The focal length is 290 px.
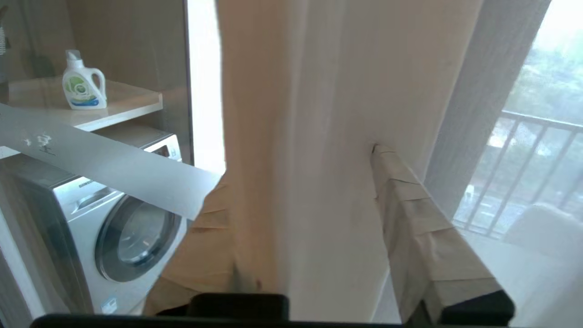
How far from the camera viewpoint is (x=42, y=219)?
3.298 ft

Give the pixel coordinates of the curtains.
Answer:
(328, 114)

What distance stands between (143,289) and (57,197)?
682 mm

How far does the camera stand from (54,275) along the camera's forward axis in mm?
1096

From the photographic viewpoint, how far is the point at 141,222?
4.318 feet

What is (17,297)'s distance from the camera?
0.89m

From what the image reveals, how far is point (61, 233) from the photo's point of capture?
1.04 m

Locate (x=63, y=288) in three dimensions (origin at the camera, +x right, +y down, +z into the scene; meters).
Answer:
(-0.911, 0.484, 1.150)

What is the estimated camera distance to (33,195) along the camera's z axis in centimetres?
96.3

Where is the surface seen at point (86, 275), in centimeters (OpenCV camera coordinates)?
(-80.6, 42.5, 113.3)

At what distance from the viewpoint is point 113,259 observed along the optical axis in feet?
3.96

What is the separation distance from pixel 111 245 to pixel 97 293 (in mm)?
219

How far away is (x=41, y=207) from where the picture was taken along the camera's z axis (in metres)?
0.99
